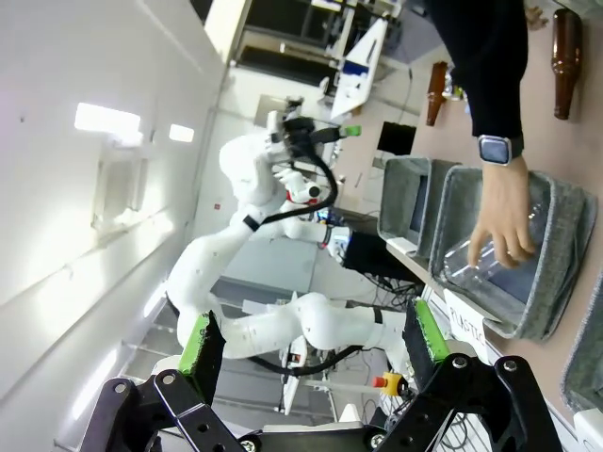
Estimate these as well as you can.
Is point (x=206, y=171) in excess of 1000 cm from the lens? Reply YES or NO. NO.
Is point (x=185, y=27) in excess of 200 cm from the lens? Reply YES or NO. YES.
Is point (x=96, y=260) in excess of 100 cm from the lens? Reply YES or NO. YES.
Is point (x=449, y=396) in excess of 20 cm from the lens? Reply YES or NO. NO.
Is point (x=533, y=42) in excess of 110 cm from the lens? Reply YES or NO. NO.
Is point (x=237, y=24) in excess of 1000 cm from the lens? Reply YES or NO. NO.
